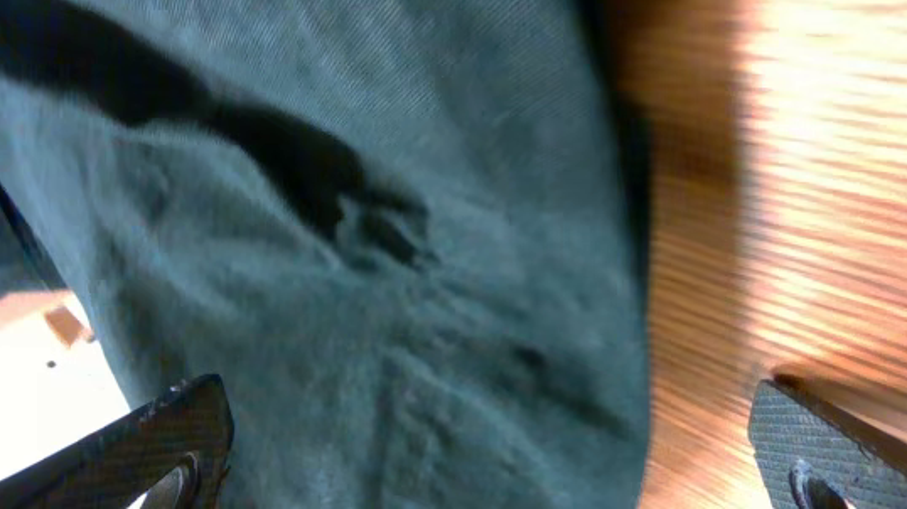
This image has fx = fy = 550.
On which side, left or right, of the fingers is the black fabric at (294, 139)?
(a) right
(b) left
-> b
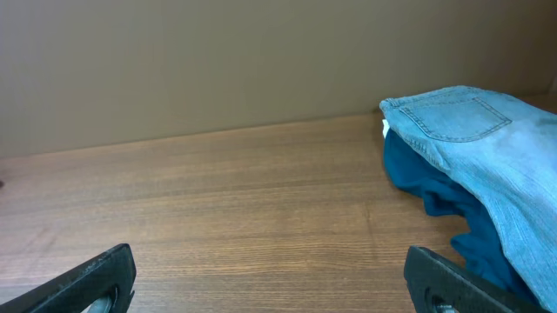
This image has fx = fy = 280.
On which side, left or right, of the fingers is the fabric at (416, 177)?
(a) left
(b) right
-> b
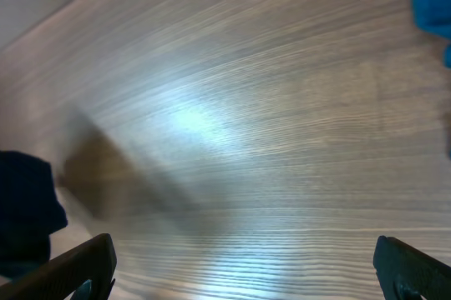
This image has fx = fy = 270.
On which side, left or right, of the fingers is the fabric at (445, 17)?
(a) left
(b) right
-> b
